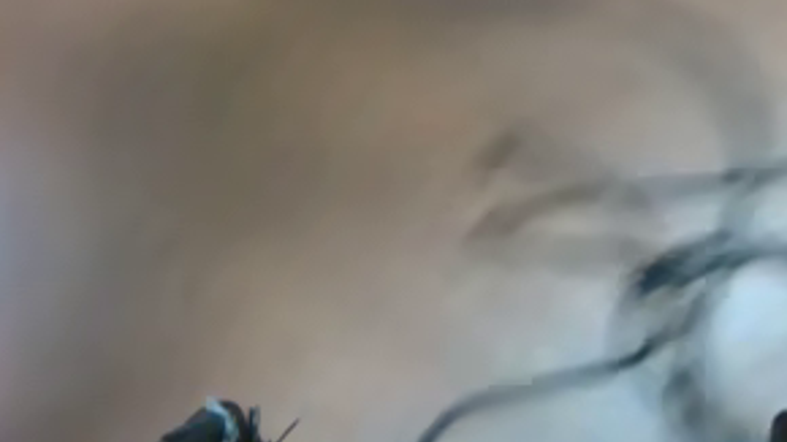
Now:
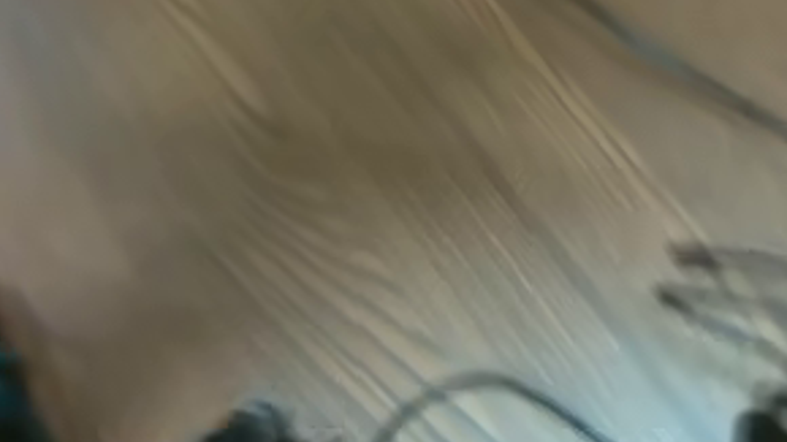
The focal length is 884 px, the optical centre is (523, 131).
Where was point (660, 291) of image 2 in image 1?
[489, 219]
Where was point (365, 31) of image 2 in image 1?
[145, 75]
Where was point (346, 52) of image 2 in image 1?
[134, 104]
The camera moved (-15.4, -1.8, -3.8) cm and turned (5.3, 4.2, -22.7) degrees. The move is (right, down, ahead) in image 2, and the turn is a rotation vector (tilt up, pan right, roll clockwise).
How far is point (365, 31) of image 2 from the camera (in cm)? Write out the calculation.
Same point in image 1: (145, 75)
Lens distortion: small
With the camera's turn undone = (145, 75) rotated by (-5.3, -4.2, 22.7) degrees = (108, -4)
Disparity in x = 108 − 365 = -257 px
Pixels from centre = 108 − 523 = -415 px
Depth = (focal length × move right − pixels from centre × move ahead) ÷ disparity = (884 × (-15.4) − (-415) × (-3.8)) ÷ (-257) = (-13613.6 − 1577) ÷ (-257) = -15190.6 ÷ (-257) = 59.1 cm
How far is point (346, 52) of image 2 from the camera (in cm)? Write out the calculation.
Same point in image 1: (134, 104)
Lens distortion: small
With the camera's turn undone = (134, 104) rotated by (-5.3, -4.2, 22.7) degrees = (85, 19)
Disparity in x = 85 − 346 = -261 px
Pixels from centre = 85 − 523 = -438 px
Depth = (focal length × move right − pixels from centre × move ahead) ÷ disparity = (884 × (-15.4) − (-438) × (-3.8)) ÷ (-261) = (-13613.6 − 1664.4) ÷ (-261) = -15278 ÷ (-261) = 58.5 cm
